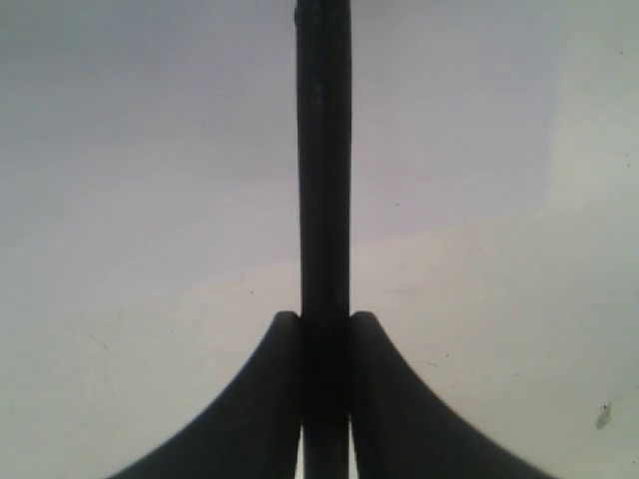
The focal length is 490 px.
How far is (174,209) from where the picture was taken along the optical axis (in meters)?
0.17

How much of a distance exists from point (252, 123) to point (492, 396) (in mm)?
177

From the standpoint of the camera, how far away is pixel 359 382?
9.4 cm

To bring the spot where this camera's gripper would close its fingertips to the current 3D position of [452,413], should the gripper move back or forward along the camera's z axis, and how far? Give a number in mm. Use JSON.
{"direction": "back", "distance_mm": 43}

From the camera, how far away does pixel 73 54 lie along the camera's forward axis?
5.52 inches

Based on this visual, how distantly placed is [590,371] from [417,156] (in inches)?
6.15

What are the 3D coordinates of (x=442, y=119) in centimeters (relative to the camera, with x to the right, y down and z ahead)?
(4.3, -3.4, 16.9)

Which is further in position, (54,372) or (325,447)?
(54,372)

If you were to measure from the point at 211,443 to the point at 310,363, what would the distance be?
1.60 inches

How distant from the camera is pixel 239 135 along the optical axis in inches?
6.25

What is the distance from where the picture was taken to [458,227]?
0.627 feet

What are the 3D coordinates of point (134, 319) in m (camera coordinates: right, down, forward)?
(-0.067, 0.037, 0.181)

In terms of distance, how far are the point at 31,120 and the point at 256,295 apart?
0.09 m

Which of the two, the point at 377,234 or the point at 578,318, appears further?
the point at 578,318

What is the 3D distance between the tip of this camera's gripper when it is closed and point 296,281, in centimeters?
6.9

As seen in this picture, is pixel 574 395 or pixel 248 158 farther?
pixel 574 395

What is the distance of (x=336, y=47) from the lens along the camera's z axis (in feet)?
0.31

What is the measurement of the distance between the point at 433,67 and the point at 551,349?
0.15 metres

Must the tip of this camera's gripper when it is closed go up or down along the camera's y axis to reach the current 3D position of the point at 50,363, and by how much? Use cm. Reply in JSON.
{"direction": "down", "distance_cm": 2.2}

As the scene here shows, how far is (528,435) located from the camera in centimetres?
25.7

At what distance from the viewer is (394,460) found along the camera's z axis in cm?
6.3

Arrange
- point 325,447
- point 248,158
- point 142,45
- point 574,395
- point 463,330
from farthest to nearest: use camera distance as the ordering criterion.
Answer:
point 574,395 > point 463,330 > point 248,158 > point 142,45 > point 325,447

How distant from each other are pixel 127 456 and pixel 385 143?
167mm

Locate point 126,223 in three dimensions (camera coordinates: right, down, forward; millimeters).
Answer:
(-64, 2, 164)

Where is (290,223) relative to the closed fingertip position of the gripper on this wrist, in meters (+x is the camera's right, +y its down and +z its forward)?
(-0.012, -0.030, 0.056)

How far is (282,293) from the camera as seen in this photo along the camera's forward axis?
0.618 ft

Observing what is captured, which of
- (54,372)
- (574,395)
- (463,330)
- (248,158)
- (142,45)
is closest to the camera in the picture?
(142,45)
